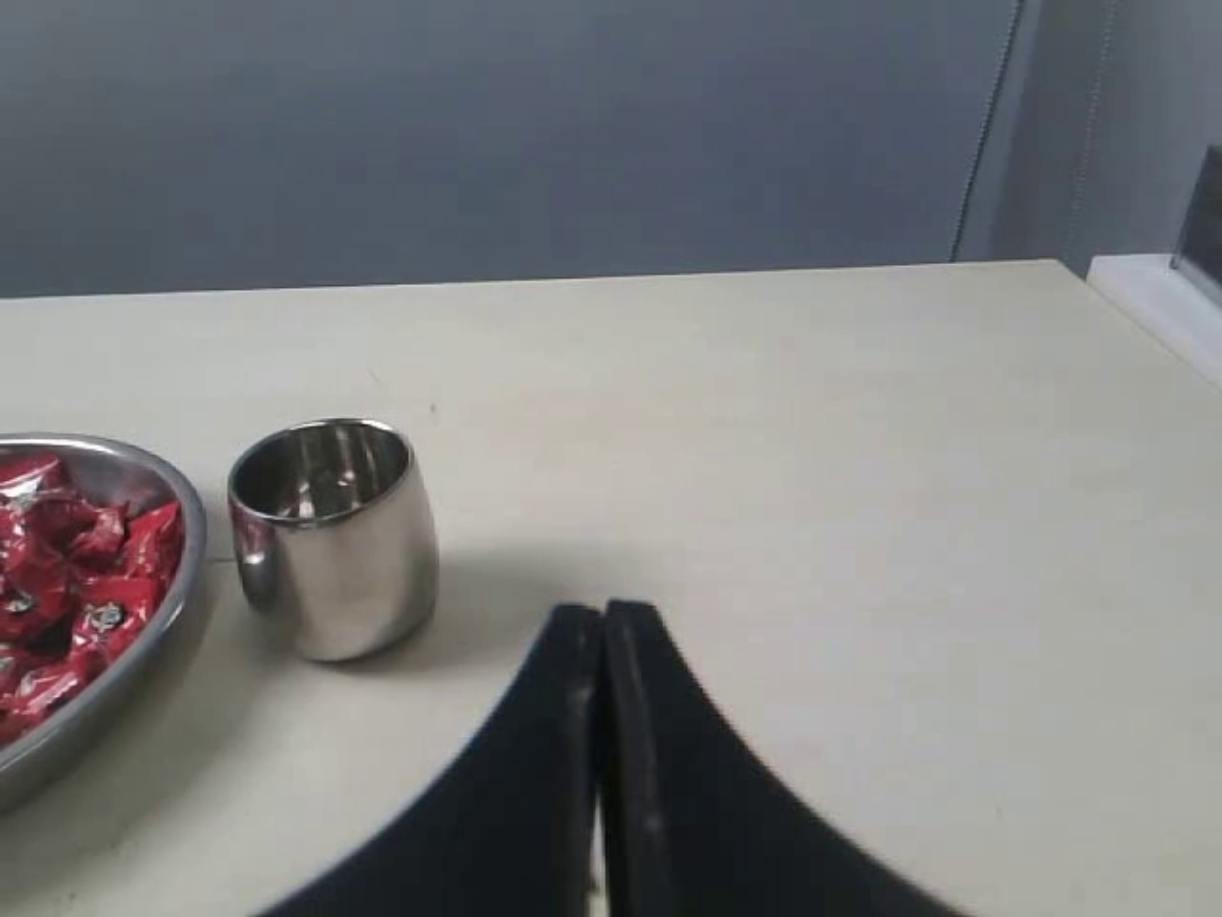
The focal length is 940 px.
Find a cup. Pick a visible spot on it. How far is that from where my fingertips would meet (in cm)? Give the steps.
Where the fingertips would meet: pixel (604, 667), depth ≈ 12.0 cm
Cup: pixel (335, 539), depth ≈ 32.8 cm
Forward = object depth - fingertip depth = 32.8 - 12.0 = 20.8 cm
Right of the fingertips ≈ -9.4 cm
Down from the fingertips ≈ 1.1 cm
Distance = sqrt(forward^2 + right^2 + down^2) = sqrt(20.8^2 + (-9.4)^2 + 1.1^2) = 22.9 cm
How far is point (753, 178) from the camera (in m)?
0.905
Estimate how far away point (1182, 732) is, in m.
0.332
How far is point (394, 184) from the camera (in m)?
0.884
